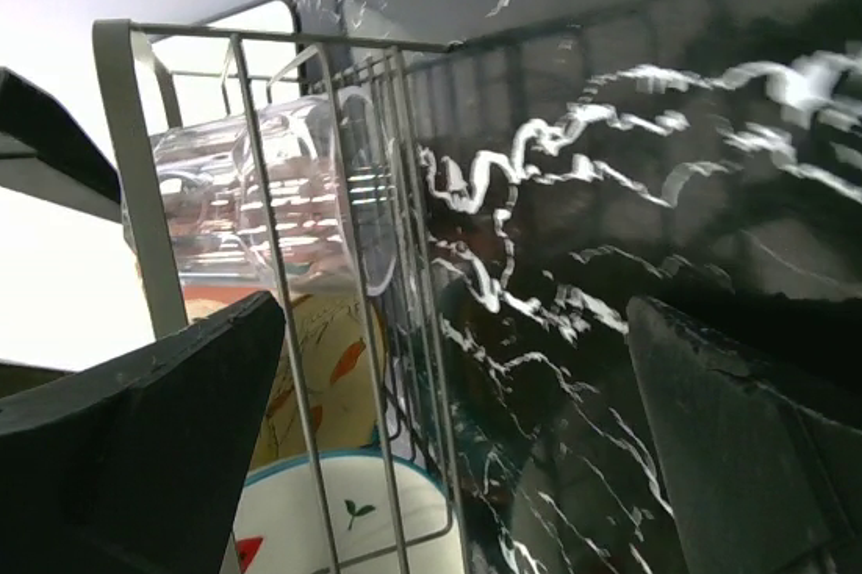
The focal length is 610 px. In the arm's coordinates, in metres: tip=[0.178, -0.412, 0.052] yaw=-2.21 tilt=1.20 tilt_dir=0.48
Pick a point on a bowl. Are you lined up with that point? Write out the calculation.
Bowl: at (277, 523)
Where the gripper would land, going straight down: (605, 276)
Offset right in the image ≈ -0.063 m
Offset up in the image ≈ -0.124 m
Image right, in the arm's axes = (cos(yaw), sin(yaw)) = (cos(-2.21), sin(-2.21)) = (-0.597, -0.803)
Image up, in the arm's axes = (-sin(yaw), cos(yaw)) = (0.803, -0.597)
Move = offset right × image right + offset up × image up = -0.063 × (-0.597, -0.803) + (-0.124) × (0.803, -0.597) = (-0.062, 0.125) m
New position = tip + move = (0.178, -0.412) + (-0.062, 0.125) = (0.116, -0.287) m
Length of the move = √((-0.062)² + 0.125²) = 0.140 m
Lined up (within 0.02 m)? 0.140 ≥ 0.02, so no
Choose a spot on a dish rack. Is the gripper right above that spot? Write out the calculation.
Dish rack: at (420, 432)
Where the gripper would land, going straight down: (605, 276)
Offset right in the image ≈ -0.169 m
Offset up in the image ≈ -0.207 m
Image right, in the arm's axes = (cos(yaw), sin(yaw)) = (cos(-2.21), sin(-2.21)) = (-0.597, -0.803)
Image up, in the arm's axes = (-sin(yaw), cos(yaw)) = (0.803, -0.597)
Move = offset right × image right + offset up × image up = -0.169 × (-0.597, -0.803) + (-0.207) × (0.803, -0.597) = (-0.065, 0.259) m
New position = tip + move = (0.178, -0.412) + (-0.065, 0.259) = (0.113, -0.153) m
Length of the move = √((-0.065)² + 0.259²) = 0.267 m
Lined up (within 0.02 m)? 0.267 ≥ 0.02, so no
